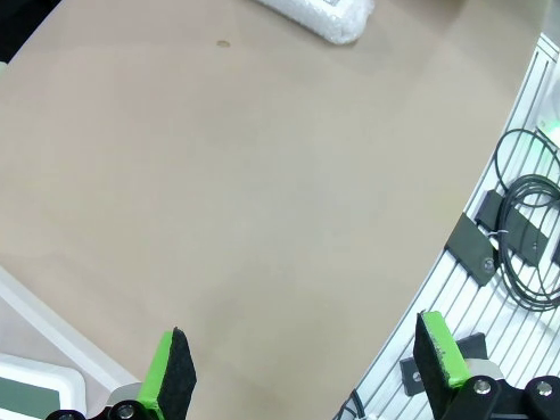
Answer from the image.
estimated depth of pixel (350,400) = 22.2 in
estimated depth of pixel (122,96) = 17.9 in
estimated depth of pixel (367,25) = 19.4 in
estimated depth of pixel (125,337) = 16.6 in
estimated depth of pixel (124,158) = 17.6 in
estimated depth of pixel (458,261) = 24.1 in
